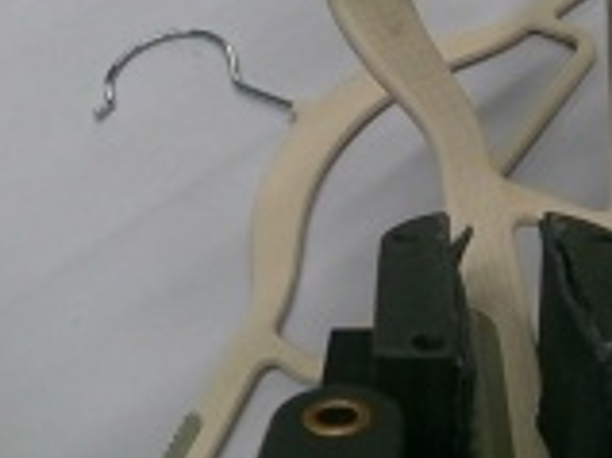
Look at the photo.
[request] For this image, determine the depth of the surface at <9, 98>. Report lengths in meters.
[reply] 0.321 meters
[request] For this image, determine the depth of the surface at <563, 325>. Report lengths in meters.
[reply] 0.086 meters
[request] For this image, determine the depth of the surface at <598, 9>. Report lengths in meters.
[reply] 0.288 meters
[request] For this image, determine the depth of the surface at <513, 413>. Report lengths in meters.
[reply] 0.091 meters
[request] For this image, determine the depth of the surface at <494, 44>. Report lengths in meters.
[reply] 0.284 meters
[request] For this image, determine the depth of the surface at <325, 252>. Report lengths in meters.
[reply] 0.247 meters
